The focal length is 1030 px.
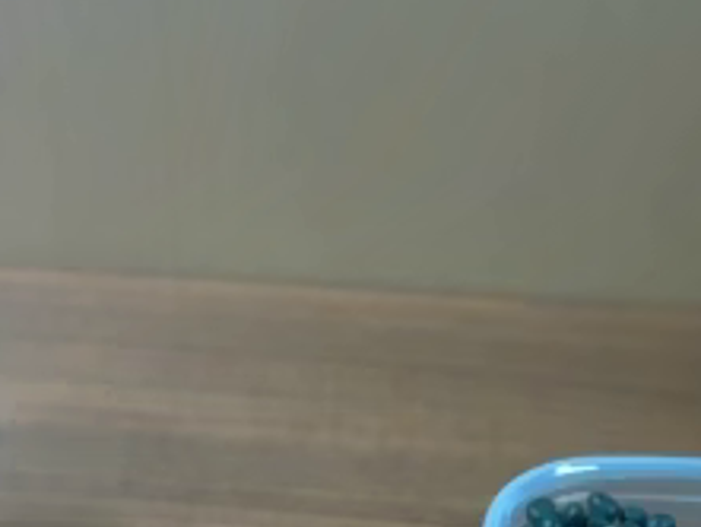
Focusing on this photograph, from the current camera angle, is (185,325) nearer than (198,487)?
No

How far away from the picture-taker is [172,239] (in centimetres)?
66.3

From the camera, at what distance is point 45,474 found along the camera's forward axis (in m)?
0.467

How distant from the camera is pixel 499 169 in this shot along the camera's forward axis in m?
0.609

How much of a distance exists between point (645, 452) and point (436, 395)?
0.111 meters

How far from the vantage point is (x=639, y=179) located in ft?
1.950

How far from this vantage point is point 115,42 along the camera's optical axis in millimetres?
623

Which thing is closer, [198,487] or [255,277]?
[198,487]

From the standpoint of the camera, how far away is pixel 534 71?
1.913 ft

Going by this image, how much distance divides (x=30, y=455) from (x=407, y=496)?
0.562 ft

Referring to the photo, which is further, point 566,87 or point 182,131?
point 182,131

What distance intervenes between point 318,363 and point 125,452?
0.118 meters

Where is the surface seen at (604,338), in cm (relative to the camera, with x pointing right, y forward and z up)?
(14.7, 57.8, -4.3)

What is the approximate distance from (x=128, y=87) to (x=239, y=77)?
2.61 inches

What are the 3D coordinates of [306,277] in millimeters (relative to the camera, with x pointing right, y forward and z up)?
(-25, 657, -10)

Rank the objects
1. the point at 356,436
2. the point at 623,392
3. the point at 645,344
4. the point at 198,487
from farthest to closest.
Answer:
the point at 645,344 → the point at 623,392 → the point at 356,436 → the point at 198,487

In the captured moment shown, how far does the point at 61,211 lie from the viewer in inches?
26.38

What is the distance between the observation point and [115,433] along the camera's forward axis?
0.496 meters

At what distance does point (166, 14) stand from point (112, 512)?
0.976ft

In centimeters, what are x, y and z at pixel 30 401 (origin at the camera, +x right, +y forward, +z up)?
(-15.2, 52.4, -6.8)

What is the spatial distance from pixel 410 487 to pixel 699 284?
0.870ft

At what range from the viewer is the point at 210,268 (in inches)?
26.23

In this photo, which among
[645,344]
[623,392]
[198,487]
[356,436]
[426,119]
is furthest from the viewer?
[426,119]
